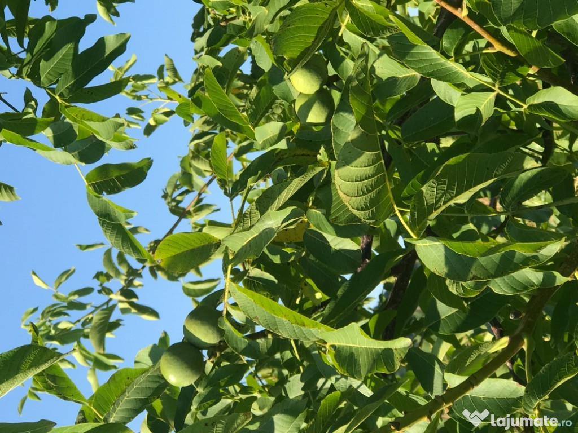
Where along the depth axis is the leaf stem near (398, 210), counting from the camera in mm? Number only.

780

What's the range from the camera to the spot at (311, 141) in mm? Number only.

930

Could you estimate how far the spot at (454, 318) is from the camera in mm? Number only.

888

